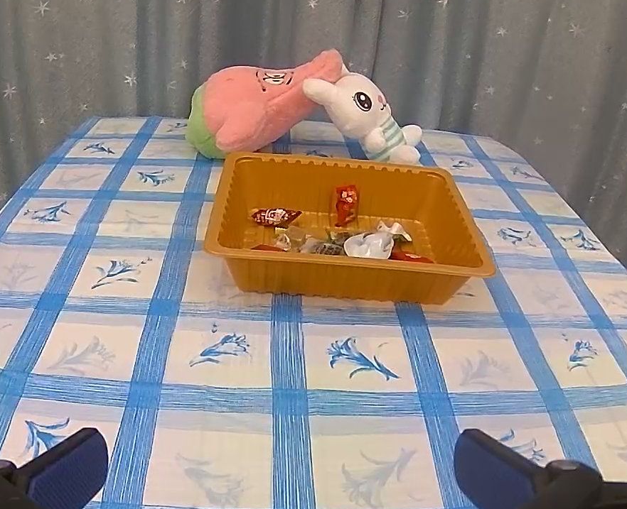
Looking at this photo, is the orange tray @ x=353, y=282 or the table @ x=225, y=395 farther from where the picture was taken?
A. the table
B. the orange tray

B. the orange tray

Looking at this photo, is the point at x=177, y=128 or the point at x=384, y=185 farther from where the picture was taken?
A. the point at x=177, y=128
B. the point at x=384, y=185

A. the point at x=177, y=128

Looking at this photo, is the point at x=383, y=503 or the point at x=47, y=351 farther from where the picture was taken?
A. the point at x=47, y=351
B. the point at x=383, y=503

A. the point at x=47, y=351

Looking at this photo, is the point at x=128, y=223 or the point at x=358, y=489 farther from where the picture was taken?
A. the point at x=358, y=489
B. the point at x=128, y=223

B. the point at x=128, y=223

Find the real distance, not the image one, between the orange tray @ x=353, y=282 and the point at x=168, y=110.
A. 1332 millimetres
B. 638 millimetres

B. 638 millimetres

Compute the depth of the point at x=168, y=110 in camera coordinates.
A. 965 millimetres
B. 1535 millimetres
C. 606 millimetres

A. 965 millimetres

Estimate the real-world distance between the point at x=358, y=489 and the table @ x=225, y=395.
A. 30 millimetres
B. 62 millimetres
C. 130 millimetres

C. 130 millimetres

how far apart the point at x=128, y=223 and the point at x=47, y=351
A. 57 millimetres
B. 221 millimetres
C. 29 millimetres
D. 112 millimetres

B. 221 millimetres

